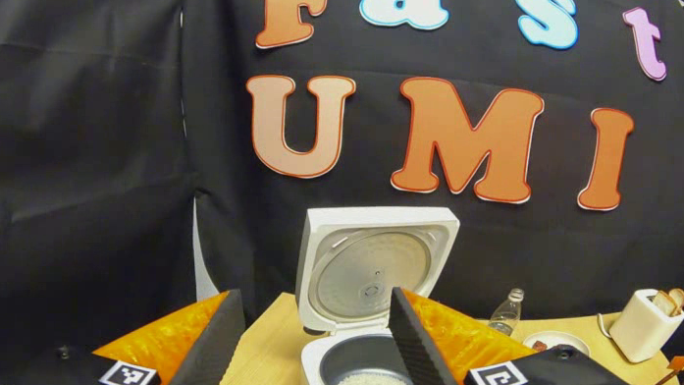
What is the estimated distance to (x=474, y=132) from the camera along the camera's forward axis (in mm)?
694

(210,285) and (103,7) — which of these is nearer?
(103,7)

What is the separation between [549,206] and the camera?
691 mm

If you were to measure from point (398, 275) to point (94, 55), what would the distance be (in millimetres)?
879

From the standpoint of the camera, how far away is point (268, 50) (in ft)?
2.61

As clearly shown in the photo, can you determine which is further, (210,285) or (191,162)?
(210,285)

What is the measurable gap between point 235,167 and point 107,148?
42.2cm

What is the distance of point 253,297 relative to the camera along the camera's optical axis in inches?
44.35

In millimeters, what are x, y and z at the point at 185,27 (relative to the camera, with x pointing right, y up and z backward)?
(-522, 631, -824)

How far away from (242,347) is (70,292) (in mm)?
437

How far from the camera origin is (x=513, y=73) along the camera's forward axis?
641 millimetres

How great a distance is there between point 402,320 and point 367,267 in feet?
1.05

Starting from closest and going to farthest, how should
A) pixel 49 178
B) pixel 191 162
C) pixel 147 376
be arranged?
pixel 147 376
pixel 49 178
pixel 191 162

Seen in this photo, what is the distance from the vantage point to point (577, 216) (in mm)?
672

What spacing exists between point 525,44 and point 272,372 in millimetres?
1034

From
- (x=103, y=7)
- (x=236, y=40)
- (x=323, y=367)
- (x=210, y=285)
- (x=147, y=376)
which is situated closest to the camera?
(x=147, y=376)

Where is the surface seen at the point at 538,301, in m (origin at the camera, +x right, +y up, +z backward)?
(0.581, -0.372, -0.742)

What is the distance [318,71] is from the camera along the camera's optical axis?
767mm

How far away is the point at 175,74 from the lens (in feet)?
2.77

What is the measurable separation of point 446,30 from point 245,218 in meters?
0.89

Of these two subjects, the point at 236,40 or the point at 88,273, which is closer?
the point at 88,273

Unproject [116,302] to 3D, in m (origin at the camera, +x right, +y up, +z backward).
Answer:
(-0.587, -0.355, -0.629)

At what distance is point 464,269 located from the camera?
77.9 cm
